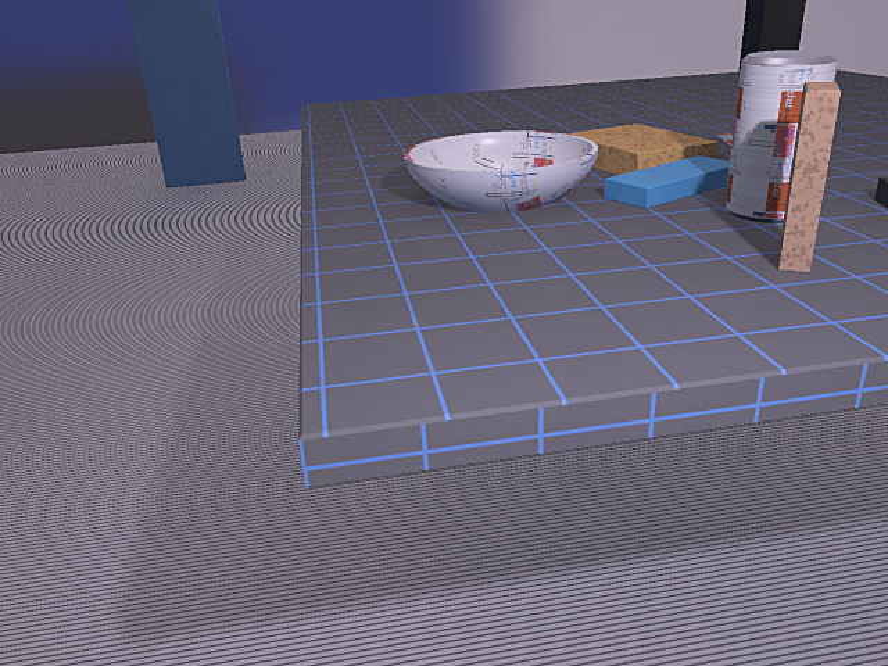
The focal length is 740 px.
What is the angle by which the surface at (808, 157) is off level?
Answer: around 90°
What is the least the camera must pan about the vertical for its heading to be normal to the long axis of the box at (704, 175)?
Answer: around 34°
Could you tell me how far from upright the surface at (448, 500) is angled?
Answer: around 90°
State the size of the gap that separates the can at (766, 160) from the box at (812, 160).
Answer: around 0.064 metres
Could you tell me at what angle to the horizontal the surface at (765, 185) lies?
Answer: around 90°
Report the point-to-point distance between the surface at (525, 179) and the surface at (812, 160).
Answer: around 0.216 metres
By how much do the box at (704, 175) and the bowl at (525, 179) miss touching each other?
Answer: around 0.016 metres
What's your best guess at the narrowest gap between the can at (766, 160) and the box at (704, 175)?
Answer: around 0.042 metres
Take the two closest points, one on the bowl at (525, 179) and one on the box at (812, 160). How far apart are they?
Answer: around 0.170 metres
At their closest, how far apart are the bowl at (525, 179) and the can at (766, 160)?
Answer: around 0.109 metres
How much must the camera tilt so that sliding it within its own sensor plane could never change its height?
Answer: around 65°
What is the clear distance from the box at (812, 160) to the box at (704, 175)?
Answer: around 0.136 metres
